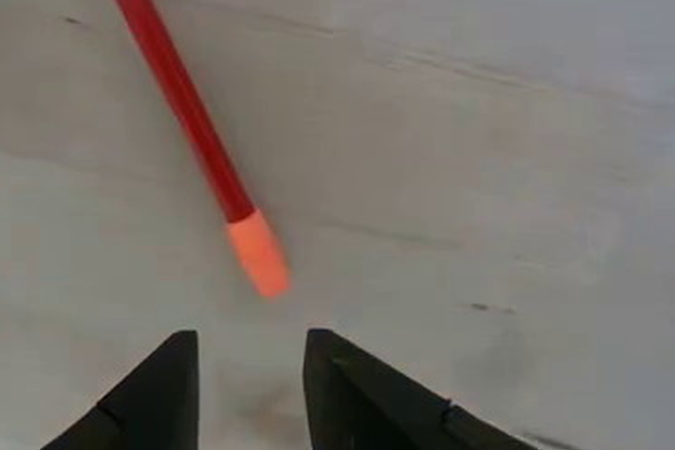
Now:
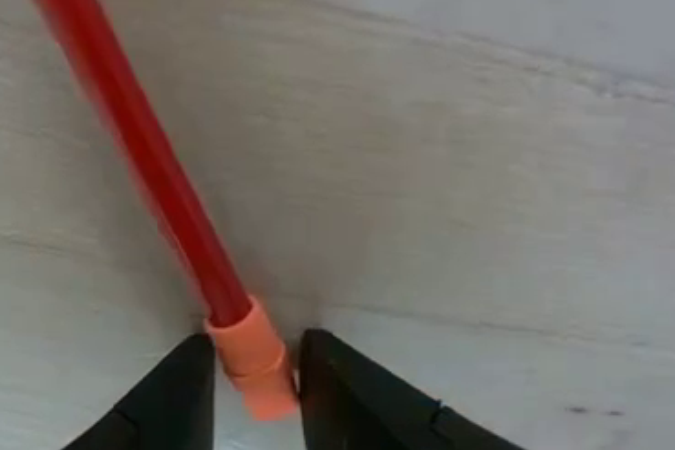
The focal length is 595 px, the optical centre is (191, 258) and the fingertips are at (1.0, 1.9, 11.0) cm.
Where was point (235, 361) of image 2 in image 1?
[242, 248]
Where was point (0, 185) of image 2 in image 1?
[98, 134]
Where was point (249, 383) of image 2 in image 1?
[253, 263]
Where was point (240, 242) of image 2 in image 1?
[249, 171]
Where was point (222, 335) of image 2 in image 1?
[232, 229]
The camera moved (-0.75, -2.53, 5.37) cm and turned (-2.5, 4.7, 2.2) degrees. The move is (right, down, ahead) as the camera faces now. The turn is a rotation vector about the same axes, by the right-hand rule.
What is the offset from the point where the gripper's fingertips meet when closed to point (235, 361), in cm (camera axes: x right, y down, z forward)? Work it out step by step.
Same point in image 1: (242, 248)
Lens distortion: small
With the camera's turn undone = (242, 248) rotated by (2.5, -4.7, -2.2) degrees = (192, 221)
Shift in y = 221 − 361 = -140 px
Pixels from centre = 221 − 258 = -37 px
Depth = (focal length × move down − pixels from centre × move ahead) ÷ shift = (595 × (-2.53) − (-37) × 5.37) ÷ (-140) = (-1505.35 − (-198.69)) ÷ (-140) = -1306.66 ÷ (-140) = 9.3 cm
Right of the camera = (x − centre x) × depth ÷ focal length = (235 − 191) × 9.3 ÷ 595 = 0.7 cm
Down from the camera = (y − centre y) × depth ÷ focal length = (361 − 258) × 9.3 ÷ 595 = 1.6 cm
From the fingertips = (right, down, depth) − fingertips = (0.7, 1.6, 9.3) − (1.0, 1.9, 11.0) = (-0.3, -0.3, -1.7) cm
Between the fingers? yes
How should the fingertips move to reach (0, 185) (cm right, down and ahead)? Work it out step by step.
Same point in image 1: (98, 134)
Lens distortion: small
With the camera's turn undone = (98, 134) rotated by (2.5, -4.7, -2.2) degrees = (41, 109)
Shift in y = 109 − 185 = -76 px
Pixels from centre = 109 − 258 = -149 px
Depth = (focal length × move down − pixels from centre × move ahead) ÷ shift = (595 × (-2.53) − (-149) × 5.37) ÷ (-76) = (-1505.35 − (-800.13)) ÷ (-76) = -705.22 ÷ (-76) = 9.3 cm
Right of the camera = (x − centre x) × depth ÷ focal length = (0 − 191) × 9.3 ÷ 595 = -3.0 cm
Down from the camera = (y − centre y) × depth ÷ focal length = (185 − 258) × 9.3 ÷ 595 = -1.1 cm
From the fingertips = (right, down, depth) − fingertips = (-3.0, -1.1, 9.3) − (1.0, 1.9, 11.0) = (-4.0, -3.0, -1.7) cm
Between the fingers? no
